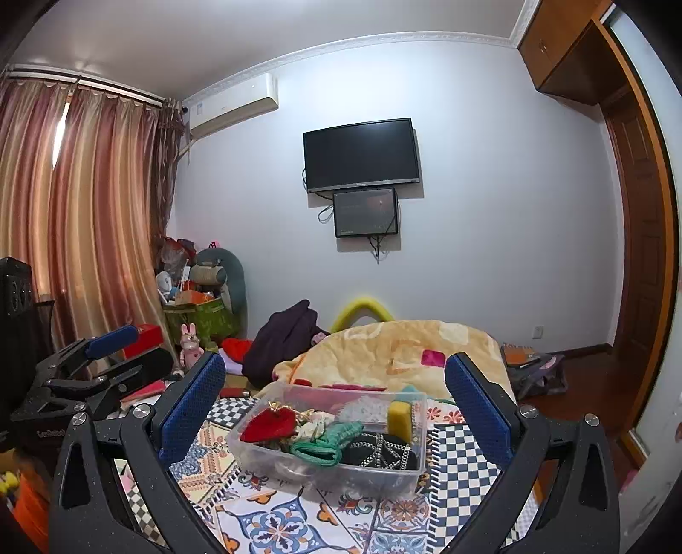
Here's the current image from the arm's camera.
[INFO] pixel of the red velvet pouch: x=269, y=424
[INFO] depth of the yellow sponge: 0.339 meters
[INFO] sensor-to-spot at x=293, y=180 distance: 1.734 meters
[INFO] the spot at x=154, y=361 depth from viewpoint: 0.123 meters
